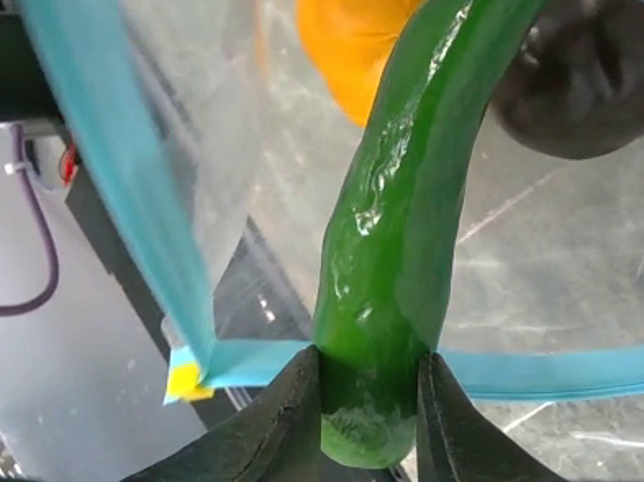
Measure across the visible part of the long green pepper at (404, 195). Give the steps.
True span: about 2.4 cm
Edge pixels: (345, 176), (459, 213)
Span in pixels = sqrt((459 - 345)^2 + (213 - 176)^2) = 120 px
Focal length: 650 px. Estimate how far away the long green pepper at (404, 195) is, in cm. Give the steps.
Depth = focal length * true span / span in pixels = 650 * 2.4 / 120 = 13.0 cm
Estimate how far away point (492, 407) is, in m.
0.30
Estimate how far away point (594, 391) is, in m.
0.17
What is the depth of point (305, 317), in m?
0.36
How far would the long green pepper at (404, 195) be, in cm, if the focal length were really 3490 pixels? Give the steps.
Depth = focal length * true span / span in pixels = 3490 * 2.4 / 120 = 69.8 cm
